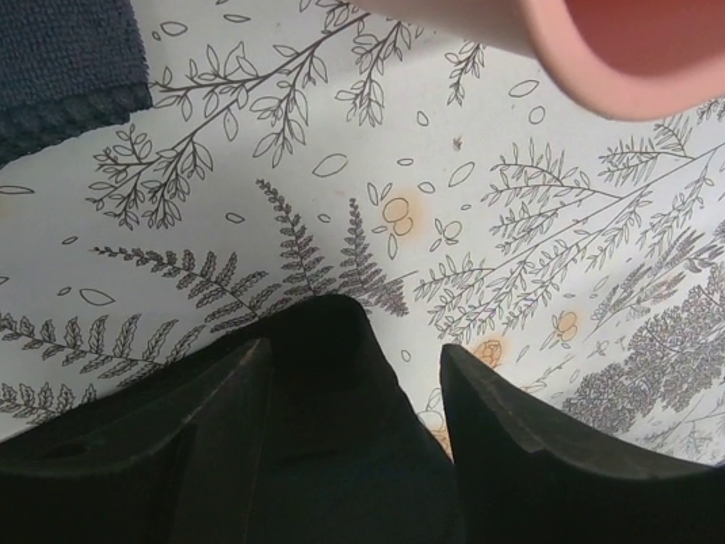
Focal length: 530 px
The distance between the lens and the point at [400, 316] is 18 centimetres.
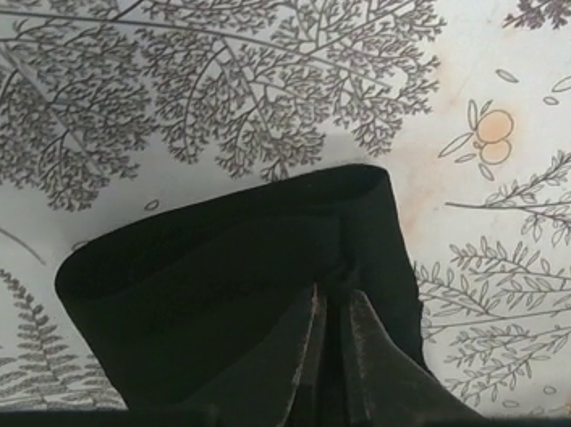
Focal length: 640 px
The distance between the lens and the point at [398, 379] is 9 centimetres.
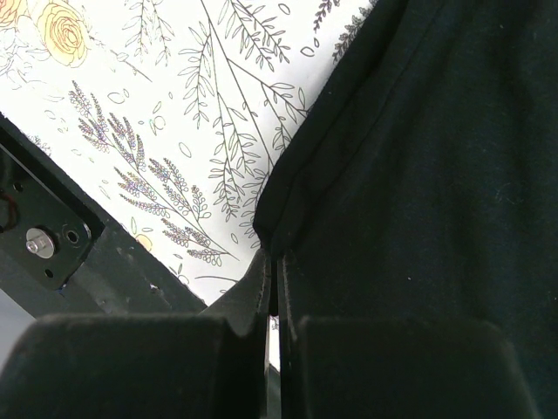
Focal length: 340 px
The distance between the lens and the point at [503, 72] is 11 centimetres.
